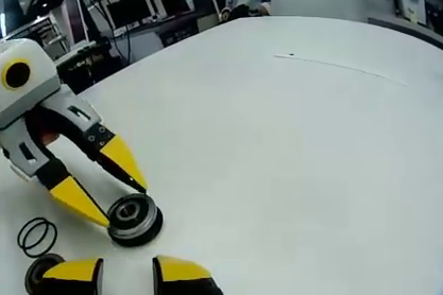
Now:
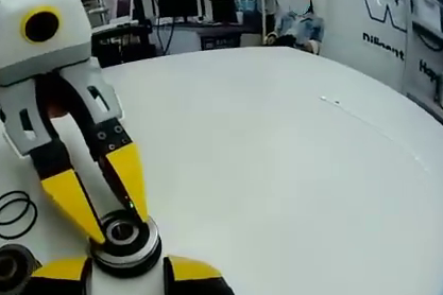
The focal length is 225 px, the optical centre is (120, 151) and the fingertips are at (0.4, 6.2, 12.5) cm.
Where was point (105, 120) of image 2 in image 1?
[90, 127]
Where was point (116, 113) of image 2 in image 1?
[96, 119]
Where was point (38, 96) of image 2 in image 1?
[29, 129]
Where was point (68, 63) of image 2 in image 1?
[46, 95]
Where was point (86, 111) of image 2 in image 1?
[74, 126]
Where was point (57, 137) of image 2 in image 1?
[53, 156]
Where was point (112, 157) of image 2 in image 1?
[105, 150]
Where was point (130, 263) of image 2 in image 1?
[135, 236]
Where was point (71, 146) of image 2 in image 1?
[67, 159]
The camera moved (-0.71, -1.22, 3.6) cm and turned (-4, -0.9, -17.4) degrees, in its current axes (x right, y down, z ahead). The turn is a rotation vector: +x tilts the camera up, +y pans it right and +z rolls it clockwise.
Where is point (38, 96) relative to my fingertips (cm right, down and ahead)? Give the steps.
Match in image 1: (29, 129)
Lens distortion: small
With the camera's turn undone = (29, 129) rotated by (4, 0.9, 17.4) degrees = (45, 87)
Shift in y = 87 - 96 = -9 px, too small to triangulate
Estimated depth ≈ 15.5 cm
Right of the camera ≈ -6.1 cm
Down from the camera ≈ -4.1 cm
Offset = (right, down, depth) - fingertips = (-6.1, -4.1, 15.5) - (0.4, 6.2, 12.5) = (-6.5, -10.3, 3.0) cm
Between the fingers? no
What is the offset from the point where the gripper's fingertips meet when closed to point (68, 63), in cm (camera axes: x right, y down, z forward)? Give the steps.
Match in image 1: (46, 95)
Lens distortion: small
With the camera's turn undone = (46, 95) rotated by (4, 0.9, 17.4) degrees = (71, 59)
Shift in y = 59 - 63 = -4 px, too small to triangulate
Estimated depth ≈ 15.9 cm
Right of the camera ≈ -4.0 cm
Down from the camera ≈ -6.8 cm
Offset = (right, down, depth) - fingertips = (-4.0, -6.8, 15.9) - (0.4, 6.2, 12.5) = (-4.4, -13.0, 3.4) cm
Between the fingers? no
